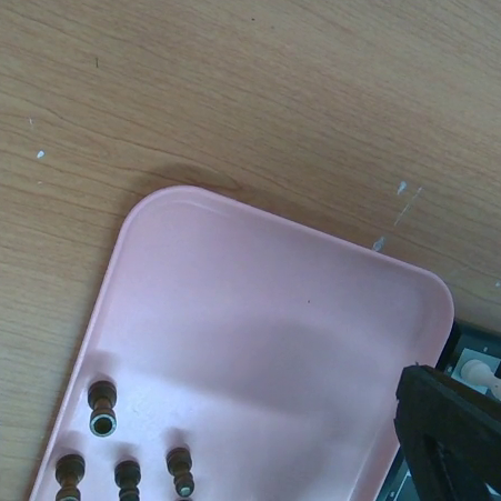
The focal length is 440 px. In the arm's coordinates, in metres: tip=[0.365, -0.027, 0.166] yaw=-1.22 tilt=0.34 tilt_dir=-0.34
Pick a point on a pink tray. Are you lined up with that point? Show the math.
Pink tray: pixel (253, 337)
Going straight down, the gripper lands at: (137, 253)
Gap right in the image ≈ 0.069 m
Gap up in the image ≈ -0.056 m
Image right, in the arm's axes = (cos(yaw), sin(yaw)) = (cos(-1.22), sin(-1.22)) = (0.344, -0.939)
Image up, in the arm's axes = (-sin(yaw), cos(yaw)) = (0.939, 0.344)
Move = gap right × image right + gap up × image up = 0.069 × (0.344, -0.939) + (-0.056) × (0.939, 0.344) = (-0.029, -0.084) m
Goal = tip + move = (0.365, -0.027) + (-0.029, -0.084) = (0.336, -0.111) m
Length of the move = √((-0.029)² + (-0.084)²) = 0.089 m
Lined up (within 0.02 m)? 0.089 ≥ 0.02, so no
